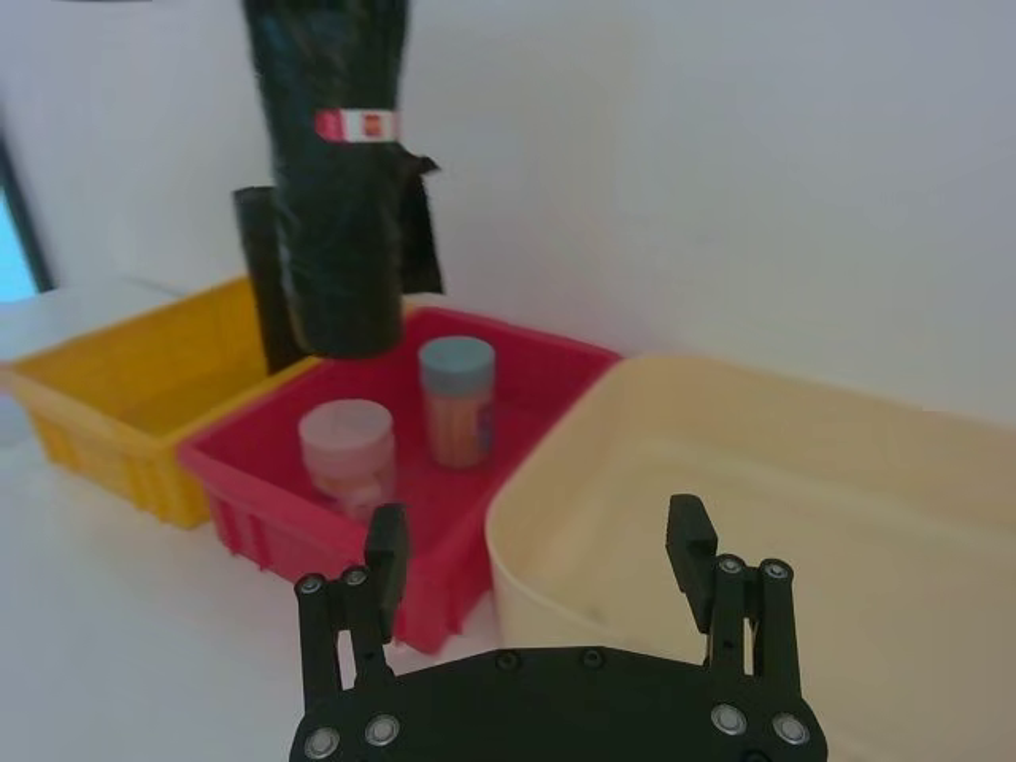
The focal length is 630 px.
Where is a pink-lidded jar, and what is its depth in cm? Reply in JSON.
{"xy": [346, 440], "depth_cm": 33.7}
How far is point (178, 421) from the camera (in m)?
0.494
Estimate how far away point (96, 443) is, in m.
0.365
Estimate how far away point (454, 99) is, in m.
0.424
